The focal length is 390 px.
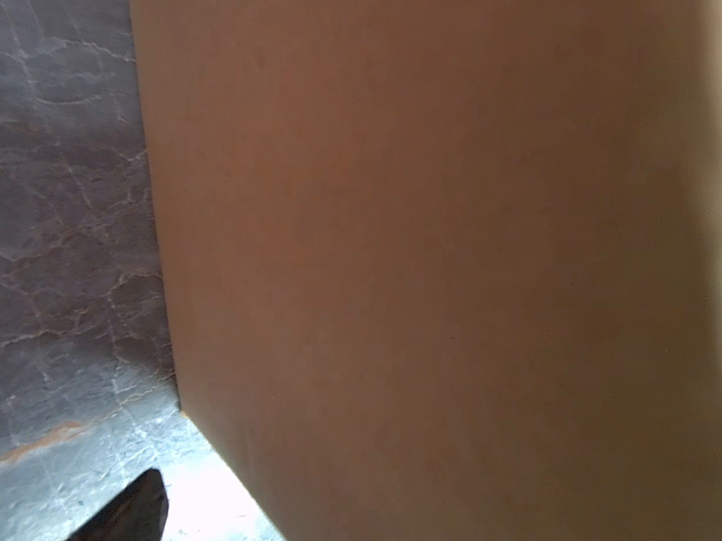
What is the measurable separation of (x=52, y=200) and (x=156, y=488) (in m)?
0.099

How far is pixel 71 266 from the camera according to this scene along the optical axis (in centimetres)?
13.6

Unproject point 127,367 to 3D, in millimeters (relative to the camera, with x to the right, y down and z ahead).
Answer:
(-85, 33, 144)

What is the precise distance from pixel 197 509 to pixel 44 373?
0.241 feet

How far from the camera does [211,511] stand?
0.160m

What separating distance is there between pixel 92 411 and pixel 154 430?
2.2 cm

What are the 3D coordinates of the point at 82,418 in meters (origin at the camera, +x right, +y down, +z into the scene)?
(-0.096, 0.047, 0.136)

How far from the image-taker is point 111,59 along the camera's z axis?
0.144m

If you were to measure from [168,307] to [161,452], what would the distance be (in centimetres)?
5.1

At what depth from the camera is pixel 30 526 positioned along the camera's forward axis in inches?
5.04

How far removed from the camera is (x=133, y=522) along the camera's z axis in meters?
0.083

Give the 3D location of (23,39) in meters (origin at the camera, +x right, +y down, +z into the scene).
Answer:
(-0.112, -0.072, 0.130)

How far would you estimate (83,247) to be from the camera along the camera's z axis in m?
0.138

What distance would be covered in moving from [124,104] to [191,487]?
0.456 feet

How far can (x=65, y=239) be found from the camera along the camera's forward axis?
13.5 centimetres

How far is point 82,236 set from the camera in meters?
0.138

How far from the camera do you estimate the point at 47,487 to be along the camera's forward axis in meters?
0.131
